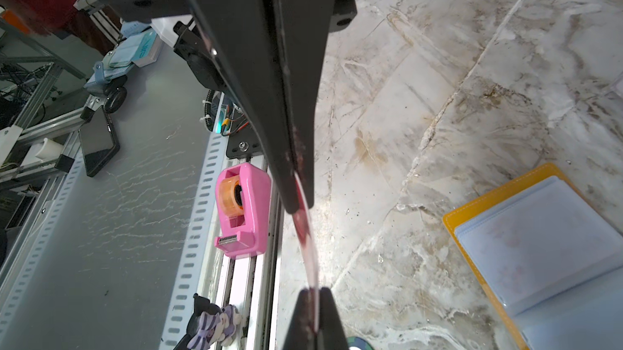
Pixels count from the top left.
Measured side to side, is the pink tape dispenser larger than 13 centimeters? Answer yes or no.
no
How far away does the pink tape dispenser sit from the point where this was shot?
32.4 centimeters
